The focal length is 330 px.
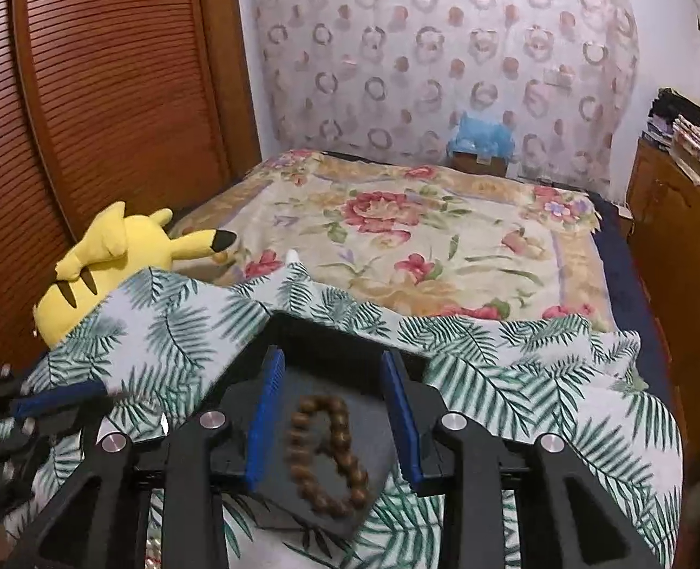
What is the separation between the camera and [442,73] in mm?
1548

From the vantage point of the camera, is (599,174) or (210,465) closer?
(210,465)

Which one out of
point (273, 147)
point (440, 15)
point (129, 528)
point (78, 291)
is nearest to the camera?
point (129, 528)

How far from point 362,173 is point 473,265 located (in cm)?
67.5

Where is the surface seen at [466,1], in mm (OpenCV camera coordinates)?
(651, -1487, 1214)

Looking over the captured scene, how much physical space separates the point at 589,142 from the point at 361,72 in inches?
54.67

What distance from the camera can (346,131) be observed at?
197.9 cm

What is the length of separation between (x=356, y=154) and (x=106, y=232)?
5.741ft

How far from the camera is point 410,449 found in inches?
2.94

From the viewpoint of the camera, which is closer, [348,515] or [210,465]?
[210,465]

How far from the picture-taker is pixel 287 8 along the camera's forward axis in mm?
1518

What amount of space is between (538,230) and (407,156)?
1213mm

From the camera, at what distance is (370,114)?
1.850 m

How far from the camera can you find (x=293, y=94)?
1921 mm

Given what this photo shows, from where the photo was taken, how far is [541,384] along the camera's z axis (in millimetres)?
246

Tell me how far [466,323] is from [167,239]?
2.262 feet

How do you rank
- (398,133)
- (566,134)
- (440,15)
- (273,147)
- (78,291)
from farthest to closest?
(273,147) → (398,133) → (566,134) → (440,15) → (78,291)

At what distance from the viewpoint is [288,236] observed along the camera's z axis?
0.972m

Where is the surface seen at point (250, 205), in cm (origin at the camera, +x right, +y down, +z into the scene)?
(-33.0, -26.5, 106.0)

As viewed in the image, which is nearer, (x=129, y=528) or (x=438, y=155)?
(x=129, y=528)

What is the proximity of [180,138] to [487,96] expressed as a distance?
5.179ft

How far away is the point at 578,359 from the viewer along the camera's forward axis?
0.451 meters

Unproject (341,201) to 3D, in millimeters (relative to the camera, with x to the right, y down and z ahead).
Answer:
(-29, -286, 1135)
